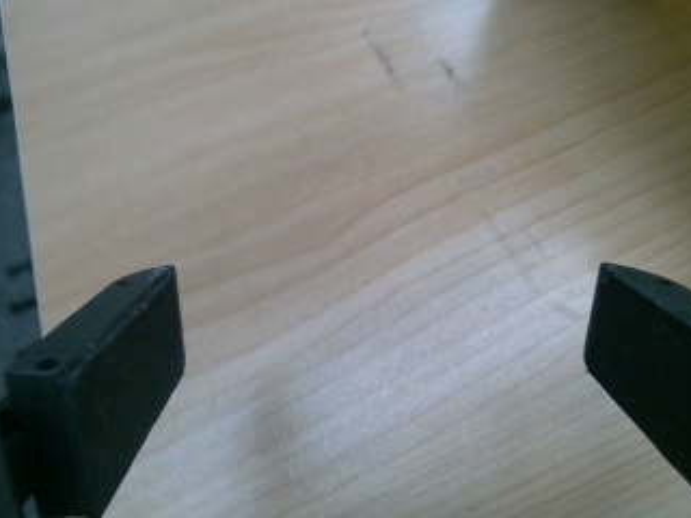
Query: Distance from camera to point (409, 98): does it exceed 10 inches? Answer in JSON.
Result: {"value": false}
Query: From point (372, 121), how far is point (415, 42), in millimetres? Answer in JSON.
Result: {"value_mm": 46}
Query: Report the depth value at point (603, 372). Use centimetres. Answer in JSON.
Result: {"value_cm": 9.1}
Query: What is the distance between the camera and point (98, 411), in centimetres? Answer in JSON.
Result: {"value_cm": 6.4}
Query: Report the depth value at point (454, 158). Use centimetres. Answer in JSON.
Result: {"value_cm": 16.6}
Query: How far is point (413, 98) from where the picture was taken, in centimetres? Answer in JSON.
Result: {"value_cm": 18.0}
